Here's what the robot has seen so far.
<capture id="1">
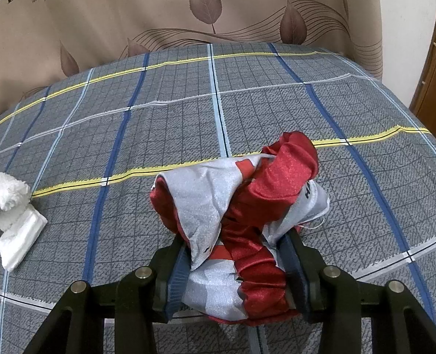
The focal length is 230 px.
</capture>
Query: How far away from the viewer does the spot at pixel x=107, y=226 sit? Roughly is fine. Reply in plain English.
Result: About 15cm from the camera.
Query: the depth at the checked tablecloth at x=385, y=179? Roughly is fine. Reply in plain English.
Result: Its depth is about 14cm.
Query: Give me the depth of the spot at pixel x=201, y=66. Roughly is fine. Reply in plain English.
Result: Close to 30cm.
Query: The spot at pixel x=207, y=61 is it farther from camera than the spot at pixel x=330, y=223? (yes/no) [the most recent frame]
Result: Yes.
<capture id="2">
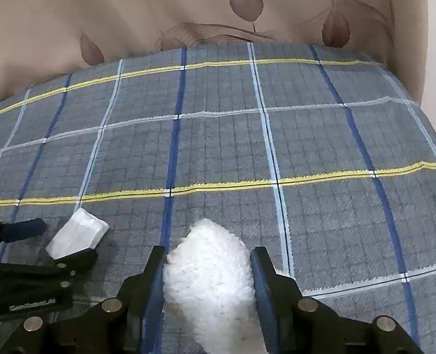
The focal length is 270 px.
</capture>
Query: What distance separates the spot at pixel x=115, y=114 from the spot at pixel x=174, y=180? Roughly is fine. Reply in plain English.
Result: Roughly 15cm.
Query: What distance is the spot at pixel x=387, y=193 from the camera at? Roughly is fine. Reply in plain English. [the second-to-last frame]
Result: Maybe 13cm.
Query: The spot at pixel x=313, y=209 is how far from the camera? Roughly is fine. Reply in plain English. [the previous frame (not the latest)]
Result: Around 10cm.
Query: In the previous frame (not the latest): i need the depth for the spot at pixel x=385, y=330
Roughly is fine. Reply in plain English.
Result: Maybe 4cm.
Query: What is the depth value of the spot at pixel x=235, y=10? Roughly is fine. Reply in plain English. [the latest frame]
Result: Approximately 37cm.
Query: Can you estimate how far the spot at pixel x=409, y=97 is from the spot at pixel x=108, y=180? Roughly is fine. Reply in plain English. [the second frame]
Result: 41cm or so.
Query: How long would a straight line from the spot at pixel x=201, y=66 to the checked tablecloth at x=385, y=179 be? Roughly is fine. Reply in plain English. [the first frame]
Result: That's roughly 27cm.
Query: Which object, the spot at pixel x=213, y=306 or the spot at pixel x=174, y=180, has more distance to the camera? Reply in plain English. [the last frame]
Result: Looks like the spot at pixel x=174, y=180.
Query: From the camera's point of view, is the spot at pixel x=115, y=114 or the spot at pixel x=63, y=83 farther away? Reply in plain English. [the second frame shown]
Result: The spot at pixel x=63, y=83 is more distant.
